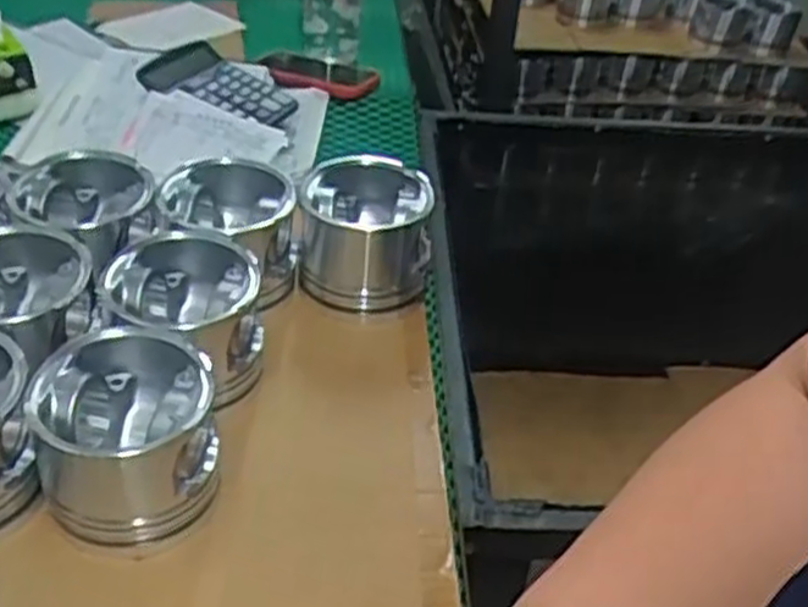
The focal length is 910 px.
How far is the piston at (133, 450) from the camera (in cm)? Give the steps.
Edges: (120, 327), (120, 547)
Physical span ≈ 14.3 cm
Apparent span = 547 − 327 = 220 px
Depth = focal length × physical span / apparent span = 910 × 14.3 / 220 = 59.1 cm
